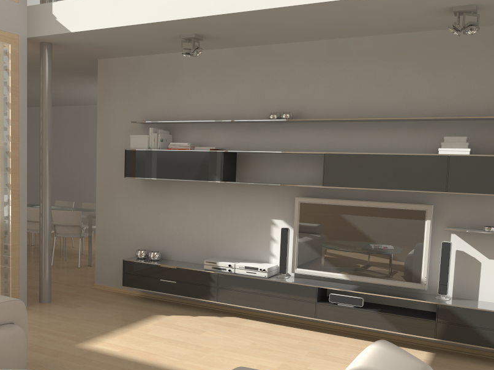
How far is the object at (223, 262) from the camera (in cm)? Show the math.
Edges: (205, 259), (240, 261)
Actual size ≈ 35.8 cm
Apparent size = √((240 − 205)² + (261 − 259)²) = 35 px
Focal length ≈ 540 px
Depth = focal length × actual size / apparent size = 540 × 35.8 / 35 = 552.3 cm
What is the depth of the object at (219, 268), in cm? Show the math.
Edges: (203, 267), (235, 270)
Actual size ≈ 32.0 cm
Apparent size = √((235 − 203)² + (270 − 267)²) = 32 px
Depth = focal length × actual size / apparent size = 540 × 32.0 / 32 = 540.0 cm
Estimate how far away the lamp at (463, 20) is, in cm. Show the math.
Edges: (448, 27), (479, 27)
Actual size ≈ 22.5 cm
Apparent size = 479 − 448 = 31 px
Depth = focal length × actual size / apparent size = 540 × 22.5 / 31 = 391.9 cm
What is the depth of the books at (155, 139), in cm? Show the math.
Edges: (156, 128), (156, 149)
Actual size ≈ 22.7 cm
Apparent size = 149 − 128 = 21 px
Depth = focal length × actual size / apparent size = 540 × 22.7 / 21 = 583.7 cm
